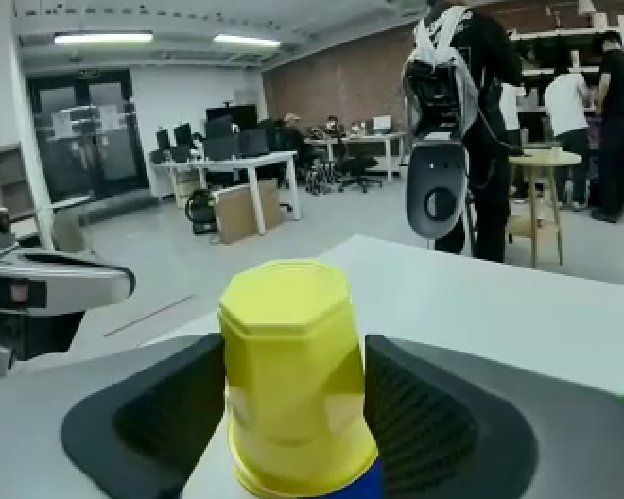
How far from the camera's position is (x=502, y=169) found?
3.585 feet

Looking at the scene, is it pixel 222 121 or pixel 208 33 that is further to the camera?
pixel 208 33

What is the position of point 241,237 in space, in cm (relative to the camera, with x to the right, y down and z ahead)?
(-68.6, -11.0, 273.0)

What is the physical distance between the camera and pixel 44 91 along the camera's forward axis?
3.146 meters

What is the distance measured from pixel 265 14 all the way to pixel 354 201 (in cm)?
313.0

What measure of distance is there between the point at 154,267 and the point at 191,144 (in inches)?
72.94

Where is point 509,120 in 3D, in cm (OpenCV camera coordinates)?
(202.7, -122.5, 240.1)

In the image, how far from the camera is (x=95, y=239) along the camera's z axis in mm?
3273

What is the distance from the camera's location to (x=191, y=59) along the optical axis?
14.271 feet

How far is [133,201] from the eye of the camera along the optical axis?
4762mm

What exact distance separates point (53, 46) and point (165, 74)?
2.261 m

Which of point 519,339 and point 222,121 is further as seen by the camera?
point 222,121

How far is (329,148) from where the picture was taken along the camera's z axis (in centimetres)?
467.4

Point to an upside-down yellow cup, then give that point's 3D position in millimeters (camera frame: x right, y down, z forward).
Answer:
(294, 377), at (-5, 39, 86)

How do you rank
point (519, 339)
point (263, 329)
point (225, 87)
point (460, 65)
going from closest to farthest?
point (263, 329), point (519, 339), point (460, 65), point (225, 87)

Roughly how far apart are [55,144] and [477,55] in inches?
226.02

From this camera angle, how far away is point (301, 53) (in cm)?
477.9

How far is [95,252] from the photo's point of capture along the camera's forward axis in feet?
9.185
